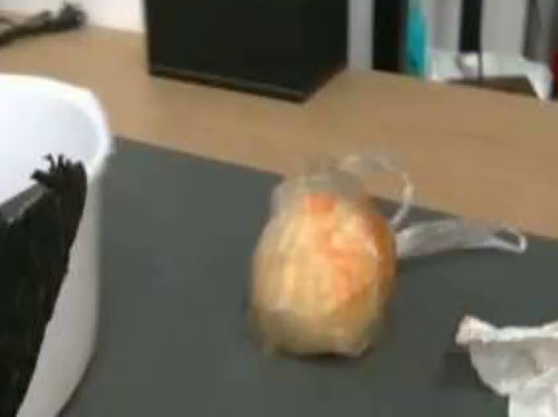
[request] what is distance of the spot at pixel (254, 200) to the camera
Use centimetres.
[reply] 48.0
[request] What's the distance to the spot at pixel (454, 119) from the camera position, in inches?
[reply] 23.3
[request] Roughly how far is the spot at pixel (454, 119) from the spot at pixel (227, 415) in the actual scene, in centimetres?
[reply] 36.7
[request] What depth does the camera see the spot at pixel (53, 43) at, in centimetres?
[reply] 80.0
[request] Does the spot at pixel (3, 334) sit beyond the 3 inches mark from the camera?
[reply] yes
